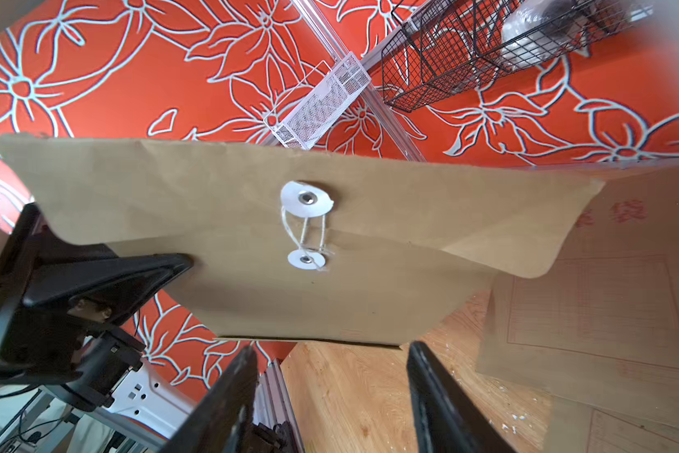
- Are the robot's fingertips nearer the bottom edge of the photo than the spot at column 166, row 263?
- Yes.
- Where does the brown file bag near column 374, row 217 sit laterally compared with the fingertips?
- Roughly 0.018 m right.
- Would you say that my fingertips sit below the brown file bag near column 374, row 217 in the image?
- Yes.
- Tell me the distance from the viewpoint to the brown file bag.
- I'd say 0.124 m.
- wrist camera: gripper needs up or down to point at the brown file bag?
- In the picture, up.
